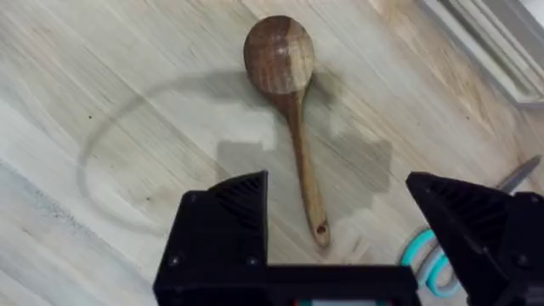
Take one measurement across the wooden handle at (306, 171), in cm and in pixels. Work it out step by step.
True size ≈ 15.0 cm
Opposite edges: (292, 109), (323, 246)
Apparent size = sqrt((323 - 292)^2 + (246 - 109)^2) = 140 px
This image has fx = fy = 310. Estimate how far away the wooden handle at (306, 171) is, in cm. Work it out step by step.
Distance from the camera = focal length * true size / apparent size = 310 * 15.0 / 140 = 33.2 cm
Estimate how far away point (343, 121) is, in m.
0.330
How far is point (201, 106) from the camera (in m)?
0.315
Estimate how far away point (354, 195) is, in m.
0.340
